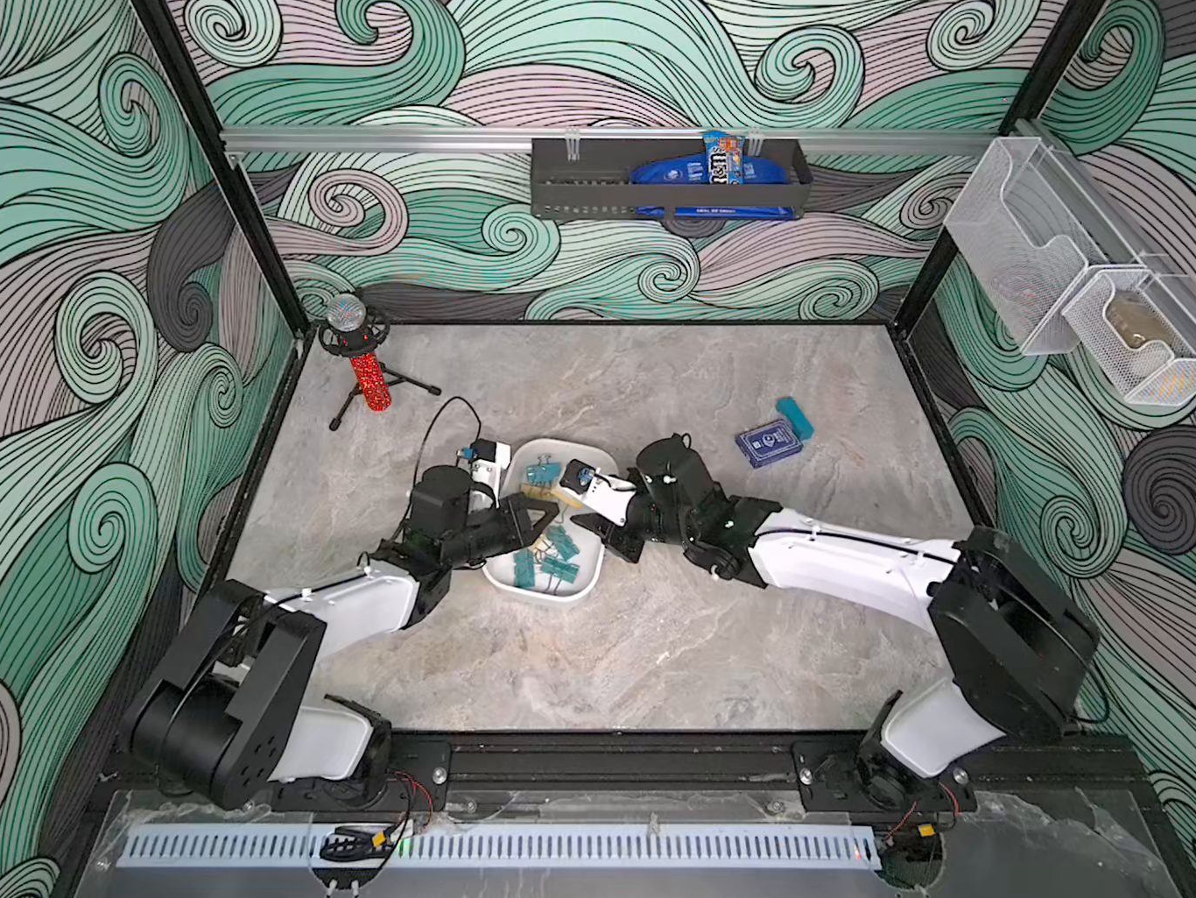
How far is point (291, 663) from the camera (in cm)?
44.2
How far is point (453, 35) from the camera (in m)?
0.875
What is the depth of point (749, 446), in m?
1.039
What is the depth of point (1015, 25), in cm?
86.0
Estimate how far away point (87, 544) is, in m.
0.732
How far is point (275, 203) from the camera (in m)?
1.076
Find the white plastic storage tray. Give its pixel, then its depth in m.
(566, 561), 0.920 m
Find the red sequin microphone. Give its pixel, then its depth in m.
(352, 330), 0.877 m
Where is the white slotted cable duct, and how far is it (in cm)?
(258, 847), 71.0 cm
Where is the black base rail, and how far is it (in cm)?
(404, 771), 74.9 cm
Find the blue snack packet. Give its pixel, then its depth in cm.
(724, 151), 92.1 cm
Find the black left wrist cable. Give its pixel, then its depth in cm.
(418, 465), 69.3 cm
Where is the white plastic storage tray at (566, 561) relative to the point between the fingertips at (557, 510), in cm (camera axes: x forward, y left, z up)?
5.2, -1.3, -8.4
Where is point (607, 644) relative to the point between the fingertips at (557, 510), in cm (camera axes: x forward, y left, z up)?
-1.6, -6.7, -17.6
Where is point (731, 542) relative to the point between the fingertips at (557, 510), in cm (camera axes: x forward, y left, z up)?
-24.2, -17.7, 2.0
